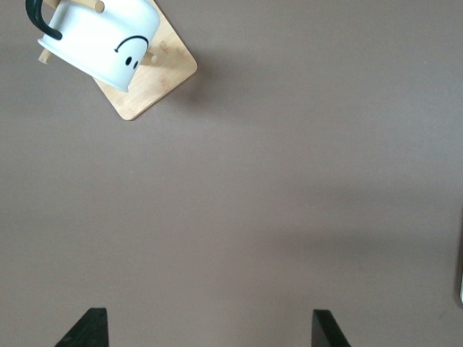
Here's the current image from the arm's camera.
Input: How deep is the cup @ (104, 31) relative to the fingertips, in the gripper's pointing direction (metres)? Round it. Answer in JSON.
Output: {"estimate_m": 0.16}
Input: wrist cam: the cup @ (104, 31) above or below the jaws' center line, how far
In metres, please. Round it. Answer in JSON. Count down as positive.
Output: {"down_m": -0.19}
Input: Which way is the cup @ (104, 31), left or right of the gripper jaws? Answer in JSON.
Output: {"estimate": "left"}
